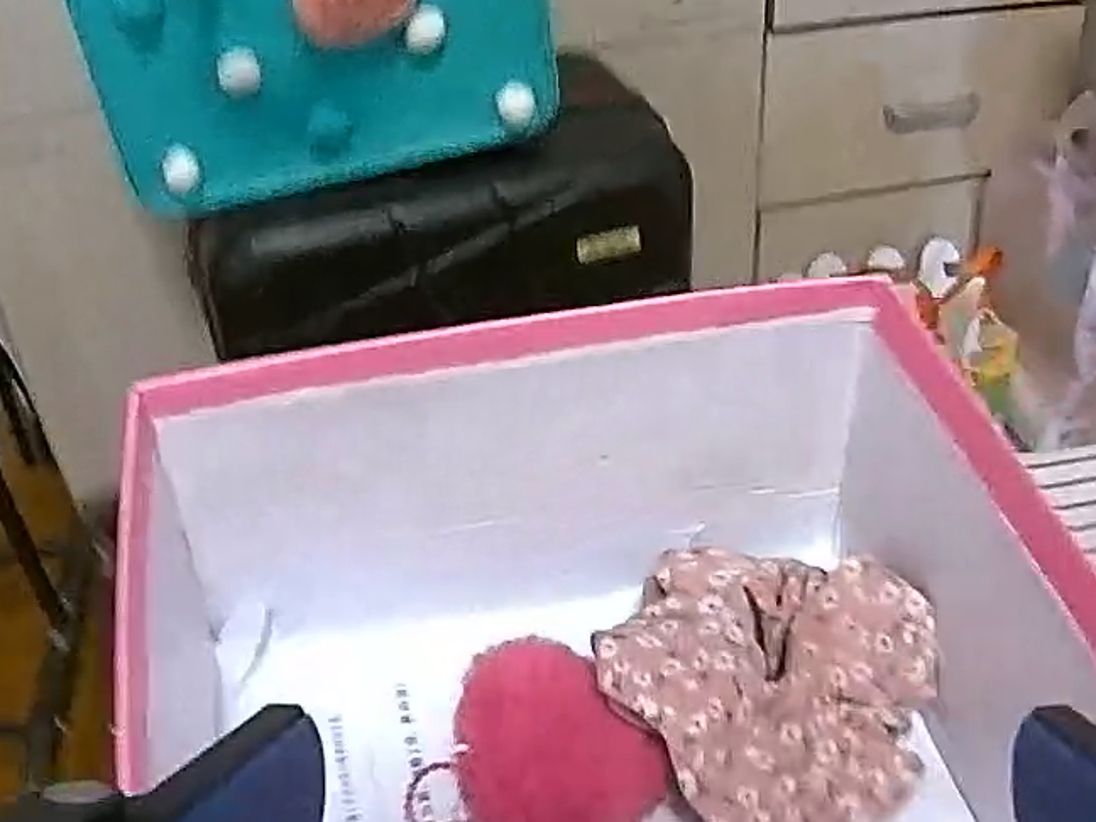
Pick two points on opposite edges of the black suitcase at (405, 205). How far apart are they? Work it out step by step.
True span ≈ 35.2 cm
Edges: (189, 239), (686, 163)
Span in pixels = √((686 − 189)² + (239 − 163)²) = 503 px
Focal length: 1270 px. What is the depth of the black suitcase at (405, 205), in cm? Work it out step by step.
Depth = focal length × true span / span in pixels = 1270 × 35.2 / 503 = 88.9 cm
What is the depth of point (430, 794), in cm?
33.8
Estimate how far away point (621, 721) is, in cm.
31.1
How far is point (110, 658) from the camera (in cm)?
113.3
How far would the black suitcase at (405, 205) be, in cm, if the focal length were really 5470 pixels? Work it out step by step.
Depth = focal length × true span / span in pixels = 5470 × 35.2 / 503 = 382.8 cm
